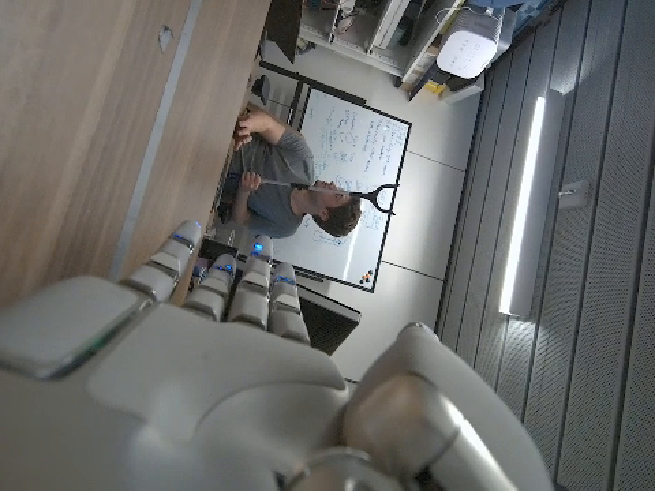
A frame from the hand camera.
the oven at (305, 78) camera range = No oven in view.
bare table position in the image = (38, 123)
